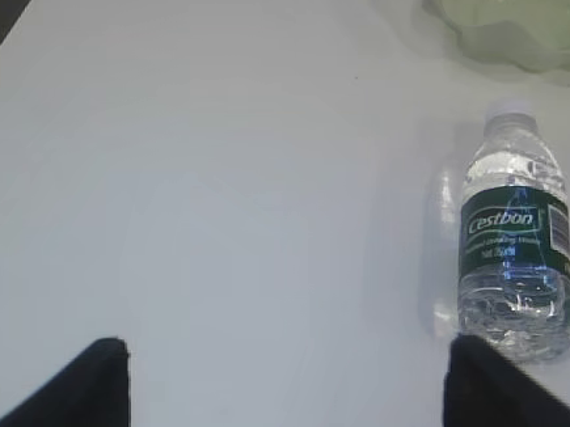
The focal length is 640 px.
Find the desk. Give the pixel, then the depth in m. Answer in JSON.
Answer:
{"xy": [210, 182], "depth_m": 0.443}

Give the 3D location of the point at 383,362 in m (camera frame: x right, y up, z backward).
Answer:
(0.055, -0.084, -0.364)

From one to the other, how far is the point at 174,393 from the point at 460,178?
24.0 centimetres

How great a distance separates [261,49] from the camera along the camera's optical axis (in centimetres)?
53.3

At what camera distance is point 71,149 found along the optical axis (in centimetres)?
45.9

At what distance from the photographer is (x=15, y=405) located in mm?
344

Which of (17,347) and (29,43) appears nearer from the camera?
(17,347)

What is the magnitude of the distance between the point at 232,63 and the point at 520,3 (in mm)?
263

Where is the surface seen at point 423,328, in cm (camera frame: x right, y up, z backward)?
(8.1, -6.7, -37.7)

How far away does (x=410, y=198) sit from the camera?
438 mm

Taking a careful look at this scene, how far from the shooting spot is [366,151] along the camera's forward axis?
0.465 metres

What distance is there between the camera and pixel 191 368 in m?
0.359

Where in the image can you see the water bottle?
(516, 249)

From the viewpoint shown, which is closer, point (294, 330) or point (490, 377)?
point (490, 377)

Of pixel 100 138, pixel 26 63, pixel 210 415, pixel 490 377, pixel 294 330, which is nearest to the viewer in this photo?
pixel 490 377

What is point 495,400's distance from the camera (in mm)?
96

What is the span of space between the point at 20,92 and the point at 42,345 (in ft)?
0.729

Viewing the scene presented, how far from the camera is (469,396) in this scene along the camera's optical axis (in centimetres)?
10.6

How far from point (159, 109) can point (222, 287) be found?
167 mm
